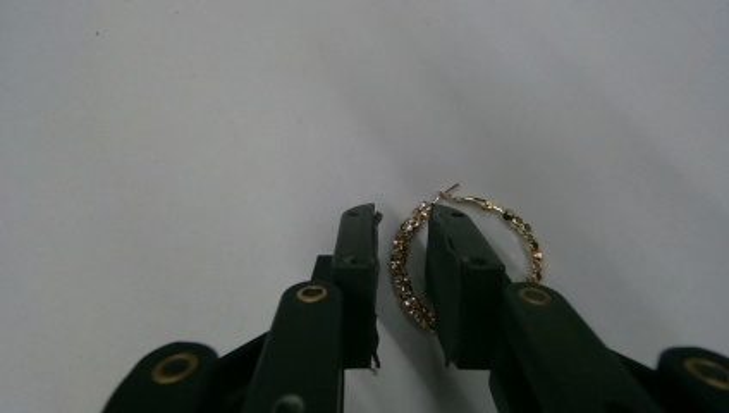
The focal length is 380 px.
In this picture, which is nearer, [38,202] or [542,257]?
[542,257]

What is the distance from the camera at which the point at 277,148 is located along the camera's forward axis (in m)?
0.126

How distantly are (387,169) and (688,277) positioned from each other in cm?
9.0

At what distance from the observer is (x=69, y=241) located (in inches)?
4.85

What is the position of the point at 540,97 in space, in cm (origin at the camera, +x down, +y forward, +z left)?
(-3.6, 12.3, -5.8)

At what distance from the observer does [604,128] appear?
11.8cm

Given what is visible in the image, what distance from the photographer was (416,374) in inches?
4.04

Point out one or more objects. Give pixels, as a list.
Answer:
- gold hoop earring (525,236)

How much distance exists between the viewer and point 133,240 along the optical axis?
0.121 metres

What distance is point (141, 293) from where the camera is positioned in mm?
116

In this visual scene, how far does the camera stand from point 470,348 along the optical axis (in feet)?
0.231

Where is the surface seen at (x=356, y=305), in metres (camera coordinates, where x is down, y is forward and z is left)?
(0.019, 0.072, 0.001)

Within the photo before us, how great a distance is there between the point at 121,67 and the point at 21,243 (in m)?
0.071

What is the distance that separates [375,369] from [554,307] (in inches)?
2.28

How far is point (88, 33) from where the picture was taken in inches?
5.85

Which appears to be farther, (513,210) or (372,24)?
(372,24)

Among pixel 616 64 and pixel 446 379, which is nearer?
pixel 446 379
